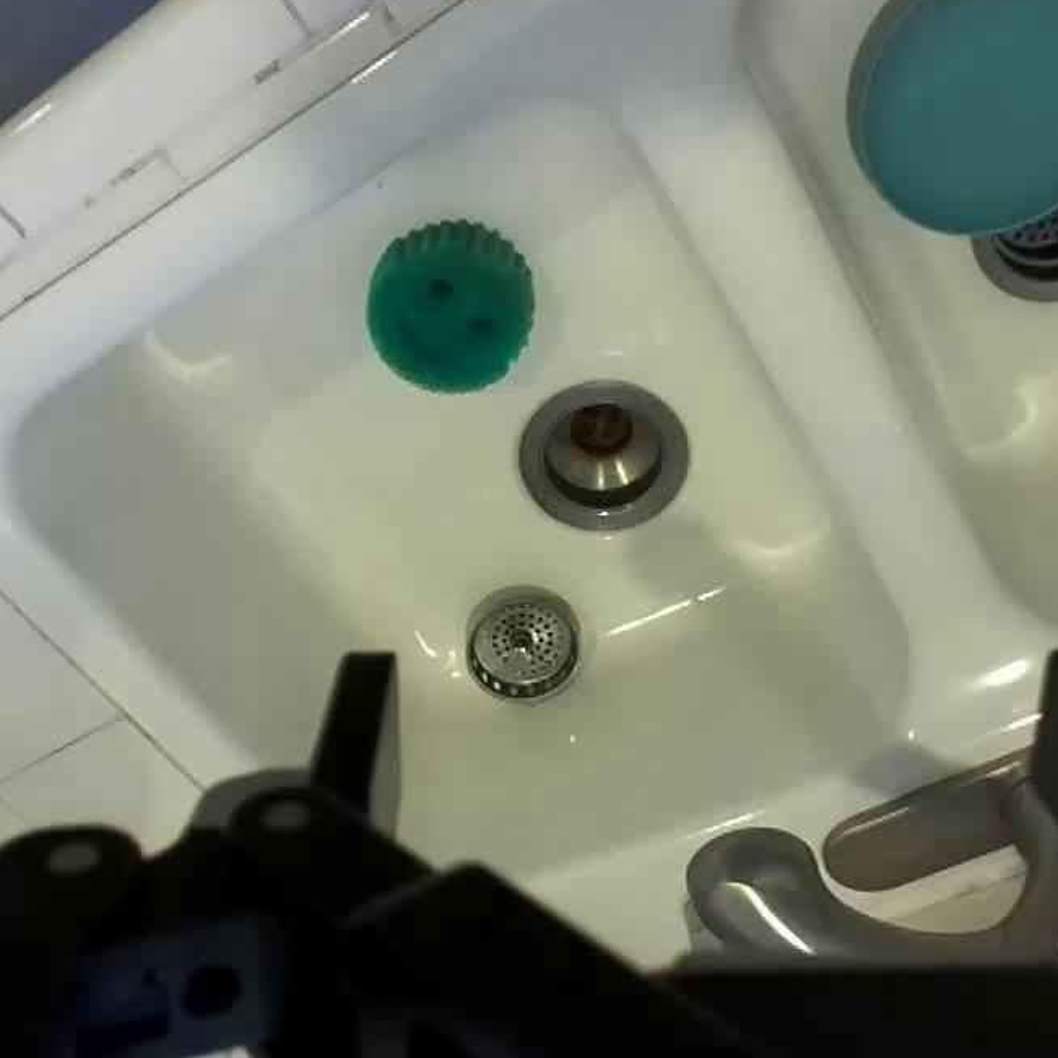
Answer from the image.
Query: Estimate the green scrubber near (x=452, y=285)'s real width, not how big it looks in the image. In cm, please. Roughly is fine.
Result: 10 centimeters
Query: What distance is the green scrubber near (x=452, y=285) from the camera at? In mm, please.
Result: 694 millimeters
